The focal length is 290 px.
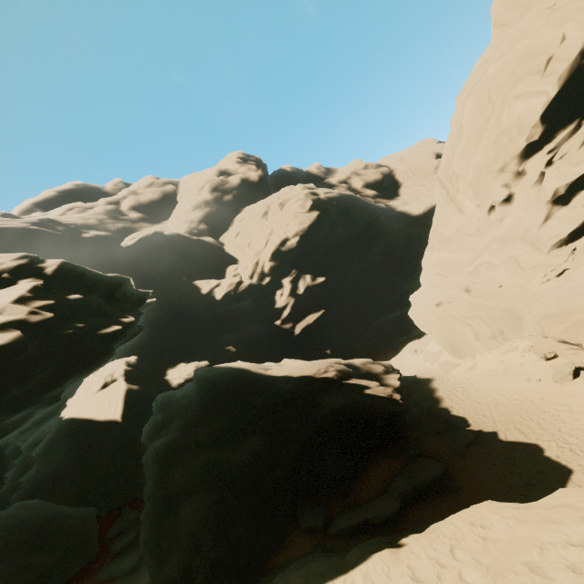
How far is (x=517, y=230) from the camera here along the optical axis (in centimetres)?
2308

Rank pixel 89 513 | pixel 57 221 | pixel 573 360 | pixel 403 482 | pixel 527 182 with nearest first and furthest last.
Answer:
pixel 403 482 < pixel 573 360 < pixel 527 182 < pixel 89 513 < pixel 57 221

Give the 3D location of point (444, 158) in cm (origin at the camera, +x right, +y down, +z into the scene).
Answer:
(1508, -1319, 2881)

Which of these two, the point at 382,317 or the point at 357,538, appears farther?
the point at 382,317

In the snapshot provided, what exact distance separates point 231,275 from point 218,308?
25.3 ft

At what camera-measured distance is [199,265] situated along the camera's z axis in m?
64.1

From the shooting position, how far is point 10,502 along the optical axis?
85.5 ft

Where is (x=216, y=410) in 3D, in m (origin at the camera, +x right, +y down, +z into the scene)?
(-5.05, 7.93, 19.59)

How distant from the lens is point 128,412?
34312mm

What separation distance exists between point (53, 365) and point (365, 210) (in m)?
64.3

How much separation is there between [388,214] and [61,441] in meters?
72.7

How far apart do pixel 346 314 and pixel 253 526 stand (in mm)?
44118

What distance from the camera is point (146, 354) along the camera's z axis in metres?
45.4

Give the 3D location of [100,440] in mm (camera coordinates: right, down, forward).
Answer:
(-20101, 15591, 30703)

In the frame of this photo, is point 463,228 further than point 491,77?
Yes

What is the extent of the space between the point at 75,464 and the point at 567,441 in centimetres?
3855

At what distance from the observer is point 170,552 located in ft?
47.8

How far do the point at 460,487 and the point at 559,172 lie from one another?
68.6 feet

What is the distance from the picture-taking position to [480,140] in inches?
942

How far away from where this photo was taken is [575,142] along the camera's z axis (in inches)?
746

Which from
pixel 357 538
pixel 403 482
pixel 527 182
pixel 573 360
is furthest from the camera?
pixel 527 182

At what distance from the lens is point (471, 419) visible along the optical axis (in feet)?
61.1

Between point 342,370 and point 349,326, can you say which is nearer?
point 342,370
